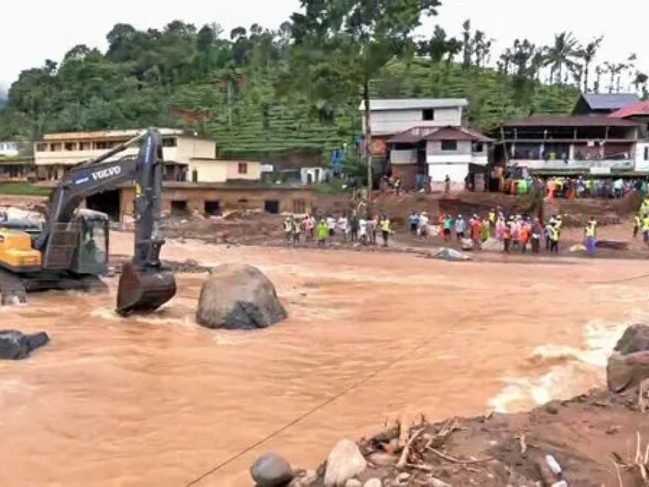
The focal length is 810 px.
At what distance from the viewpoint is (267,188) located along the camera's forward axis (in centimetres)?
5620

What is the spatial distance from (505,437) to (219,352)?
29.3ft

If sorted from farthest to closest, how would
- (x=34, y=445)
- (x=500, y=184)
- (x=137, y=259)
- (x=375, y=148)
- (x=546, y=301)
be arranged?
(x=375, y=148), (x=500, y=184), (x=546, y=301), (x=137, y=259), (x=34, y=445)

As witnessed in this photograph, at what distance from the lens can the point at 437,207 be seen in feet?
145

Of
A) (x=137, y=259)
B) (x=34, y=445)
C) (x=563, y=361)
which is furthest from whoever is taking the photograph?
(x=137, y=259)

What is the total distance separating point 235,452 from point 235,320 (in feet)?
26.7

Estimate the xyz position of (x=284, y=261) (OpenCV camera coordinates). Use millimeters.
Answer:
(-1671, 765, 33638)

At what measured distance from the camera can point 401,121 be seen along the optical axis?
193 ft

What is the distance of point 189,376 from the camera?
14.2 m

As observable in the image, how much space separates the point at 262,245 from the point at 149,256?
21735mm

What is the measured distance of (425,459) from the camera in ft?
24.3

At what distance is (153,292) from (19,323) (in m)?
3.34

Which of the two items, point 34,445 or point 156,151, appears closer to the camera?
point 34,445

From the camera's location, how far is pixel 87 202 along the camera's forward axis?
59.2m

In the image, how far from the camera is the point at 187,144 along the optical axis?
2549 inches

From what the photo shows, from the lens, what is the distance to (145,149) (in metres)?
18.3

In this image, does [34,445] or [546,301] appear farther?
[546,301]

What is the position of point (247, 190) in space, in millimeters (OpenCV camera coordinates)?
(-5444, -3763, 57153)

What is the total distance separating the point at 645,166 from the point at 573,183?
29.9 feet

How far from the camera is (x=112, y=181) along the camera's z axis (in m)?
19.9

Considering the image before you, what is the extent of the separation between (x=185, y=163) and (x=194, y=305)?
1728 inches

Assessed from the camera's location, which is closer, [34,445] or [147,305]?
[34,445]

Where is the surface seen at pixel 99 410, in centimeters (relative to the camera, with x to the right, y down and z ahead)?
(-335, 249, 1196)
